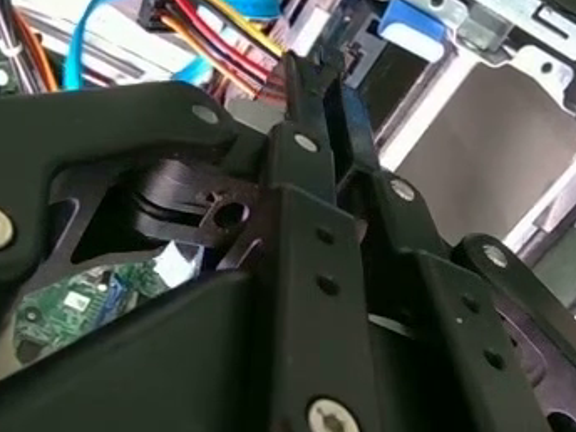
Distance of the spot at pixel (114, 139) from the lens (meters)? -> Roughly 0.094 meters from the viewpoint.
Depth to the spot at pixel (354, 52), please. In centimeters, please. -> Its depth is about 17.4 centimeters.
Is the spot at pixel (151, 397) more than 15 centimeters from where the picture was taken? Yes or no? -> No
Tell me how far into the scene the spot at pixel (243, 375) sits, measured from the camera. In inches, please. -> The camera is 3.0 inches from the spot at pixel (243, 375).
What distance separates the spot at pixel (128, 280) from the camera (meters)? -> About 0.377 meters from the camera.
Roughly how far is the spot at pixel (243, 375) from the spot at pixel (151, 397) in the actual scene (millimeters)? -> About 12 millimeters.
